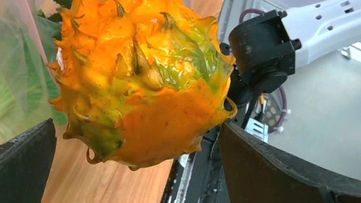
(1) How far would my fingertips travel in a straight line to get to the spiky orange-and-green toy fruit at pixel (x=142, y=72), in inches? Return JSON.
Solution: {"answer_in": 1.8}
